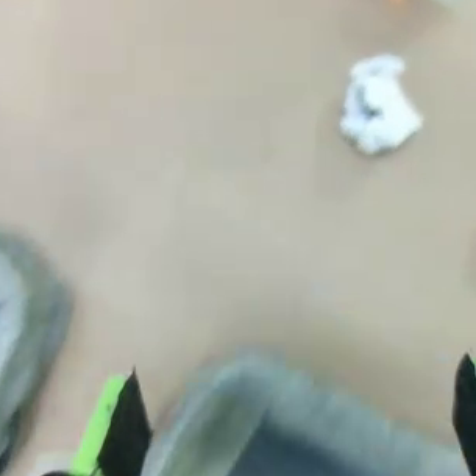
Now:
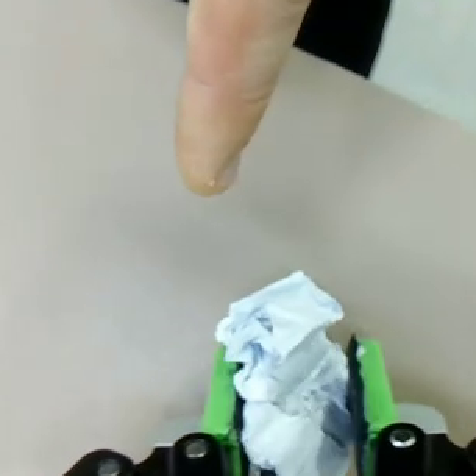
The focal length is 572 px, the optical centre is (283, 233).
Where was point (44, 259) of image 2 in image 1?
[264, 44]
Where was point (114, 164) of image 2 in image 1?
[300, 8]
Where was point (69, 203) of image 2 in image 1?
[277, 21]
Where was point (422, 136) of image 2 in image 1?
[441, 16]
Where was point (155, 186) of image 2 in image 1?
[320, 19]
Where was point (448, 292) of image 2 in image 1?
[452, 82]
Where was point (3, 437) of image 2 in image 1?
[234, 126]
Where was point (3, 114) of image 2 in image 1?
out of view
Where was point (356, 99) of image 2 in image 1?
out of view
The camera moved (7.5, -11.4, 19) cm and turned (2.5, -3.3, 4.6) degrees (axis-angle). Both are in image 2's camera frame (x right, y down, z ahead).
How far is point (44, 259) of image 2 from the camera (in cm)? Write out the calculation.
In image 1: (264, 44)
Lens distortion: too large to triangulate
Depth ~ 17.2 cm
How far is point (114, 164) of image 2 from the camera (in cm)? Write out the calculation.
In image 1: (300, 8)
Lens distortion: too large to triangulate
Depth ~ 17.8 cm
